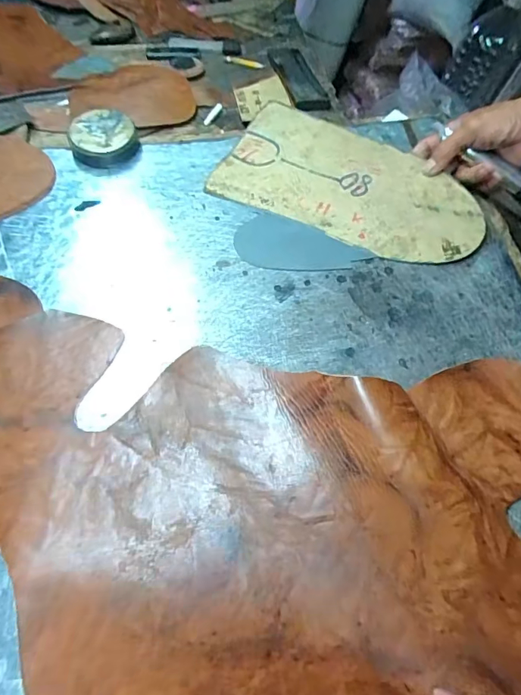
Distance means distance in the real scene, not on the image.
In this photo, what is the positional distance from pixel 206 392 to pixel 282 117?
378 mm

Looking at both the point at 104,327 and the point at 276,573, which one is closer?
the point at 276,573

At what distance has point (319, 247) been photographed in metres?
0.493

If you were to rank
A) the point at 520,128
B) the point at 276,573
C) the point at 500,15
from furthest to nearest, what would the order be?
the point at 500,15 > the point at 520,128 > the point at 276,573

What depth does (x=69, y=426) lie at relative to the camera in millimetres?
377

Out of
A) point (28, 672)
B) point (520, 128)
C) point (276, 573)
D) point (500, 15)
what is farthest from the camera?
point (500, 15)

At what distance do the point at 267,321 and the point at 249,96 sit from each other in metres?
0.378

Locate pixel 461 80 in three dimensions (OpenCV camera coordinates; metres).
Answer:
(0.701, -0.930, 1.617)

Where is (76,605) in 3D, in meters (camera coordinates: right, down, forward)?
(-0.118, 0.165, 0.297)

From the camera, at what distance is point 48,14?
77.2 centimetres

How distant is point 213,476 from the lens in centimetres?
36.5

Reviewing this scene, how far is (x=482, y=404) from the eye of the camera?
0.407 metres

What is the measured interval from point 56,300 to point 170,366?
0.445 ft

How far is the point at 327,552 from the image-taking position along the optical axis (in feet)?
1.110

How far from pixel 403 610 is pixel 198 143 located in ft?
1.729

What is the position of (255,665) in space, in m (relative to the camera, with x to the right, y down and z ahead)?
(-0.003, 0.198, 0.288)

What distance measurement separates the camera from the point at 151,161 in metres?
0.551

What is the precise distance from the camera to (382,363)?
429 mm

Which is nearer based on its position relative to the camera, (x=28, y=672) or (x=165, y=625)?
(x=28, y=672)

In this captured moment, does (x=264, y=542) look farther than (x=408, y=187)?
No

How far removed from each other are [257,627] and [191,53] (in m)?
0.756

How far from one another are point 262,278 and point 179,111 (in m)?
0.316

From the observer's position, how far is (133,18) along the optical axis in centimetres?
78.4
